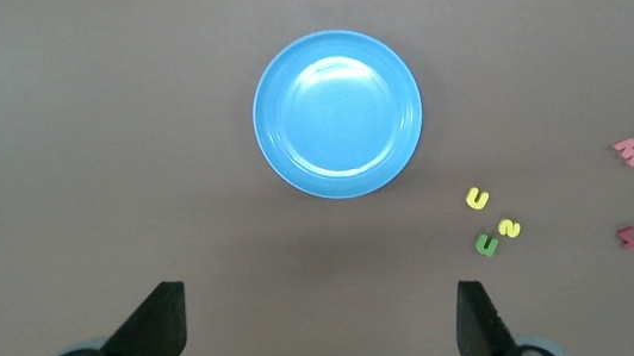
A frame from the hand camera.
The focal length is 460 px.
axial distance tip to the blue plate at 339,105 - 40.3 centimetres
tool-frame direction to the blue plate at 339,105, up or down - up
